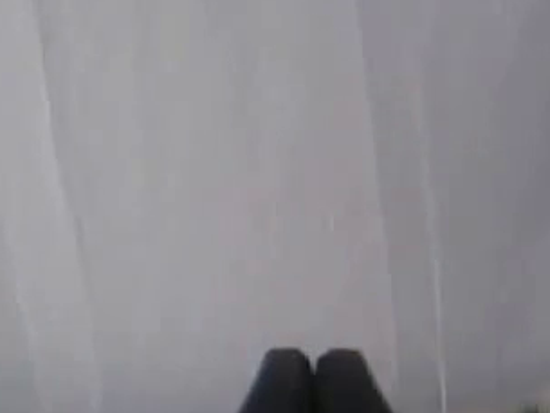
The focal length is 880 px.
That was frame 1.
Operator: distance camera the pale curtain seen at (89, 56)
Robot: Maybe 23 inches.
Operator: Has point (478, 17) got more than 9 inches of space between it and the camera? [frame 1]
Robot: Yes
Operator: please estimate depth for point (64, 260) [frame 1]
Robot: That's 25 inches.
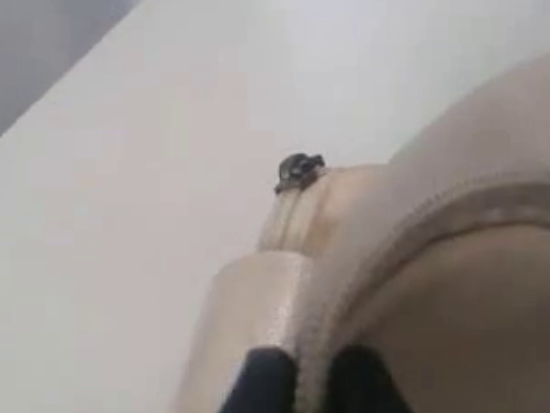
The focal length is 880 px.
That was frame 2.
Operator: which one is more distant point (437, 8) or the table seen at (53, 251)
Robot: Farther: point (437, 8)
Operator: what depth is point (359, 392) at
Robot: About 4 inches.
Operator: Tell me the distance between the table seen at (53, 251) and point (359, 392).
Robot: About 16 inches apart.
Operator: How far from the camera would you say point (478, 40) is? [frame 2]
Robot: Its depth is about 22 inches.
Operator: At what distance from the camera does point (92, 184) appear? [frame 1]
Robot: Close to 24 inches.
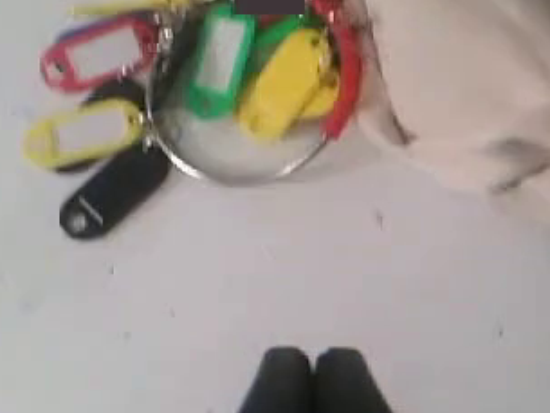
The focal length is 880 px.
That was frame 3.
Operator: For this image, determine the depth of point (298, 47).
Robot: The depth is 13 inches.
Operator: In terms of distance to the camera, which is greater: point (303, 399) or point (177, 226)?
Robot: Point (177, 226).
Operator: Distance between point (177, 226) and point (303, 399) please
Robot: Best guess: 9 inches.
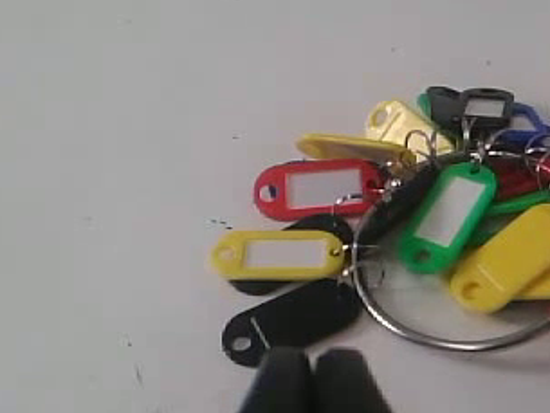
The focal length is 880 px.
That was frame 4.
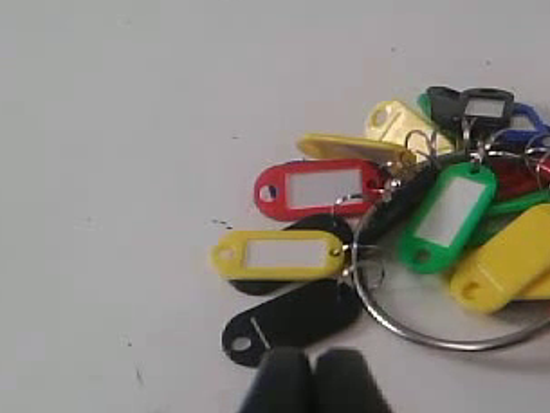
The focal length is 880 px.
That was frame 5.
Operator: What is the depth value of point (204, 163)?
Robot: 13 inches from the camera.
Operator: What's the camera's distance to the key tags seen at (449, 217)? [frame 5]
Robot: Somewhere near 12 inches.
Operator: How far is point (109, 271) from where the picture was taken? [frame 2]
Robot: Somewhere near 18 inches.
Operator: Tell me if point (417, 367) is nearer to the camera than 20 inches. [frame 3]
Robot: Yes
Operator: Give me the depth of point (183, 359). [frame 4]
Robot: Looks like 11 inches.
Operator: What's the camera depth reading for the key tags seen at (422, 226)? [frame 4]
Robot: About 12 inches.
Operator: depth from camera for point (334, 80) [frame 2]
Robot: It's about 22 inches away.
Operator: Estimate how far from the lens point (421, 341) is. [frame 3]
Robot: That's 12 inches.
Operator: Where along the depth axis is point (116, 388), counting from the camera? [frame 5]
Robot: Roughly 11 inches.
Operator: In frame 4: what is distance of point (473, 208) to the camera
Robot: Around 11 inches.
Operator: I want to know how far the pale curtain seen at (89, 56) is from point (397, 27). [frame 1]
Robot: They're about 8 inches apart.
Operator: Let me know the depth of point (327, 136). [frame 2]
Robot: I'd say 20 inches.
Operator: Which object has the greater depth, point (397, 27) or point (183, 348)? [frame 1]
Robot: Point (183, 348), I'd say.
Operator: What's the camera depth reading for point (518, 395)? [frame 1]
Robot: Somewhere near 25 inches.
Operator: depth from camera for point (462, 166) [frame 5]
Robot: About 12 inches from the camera.
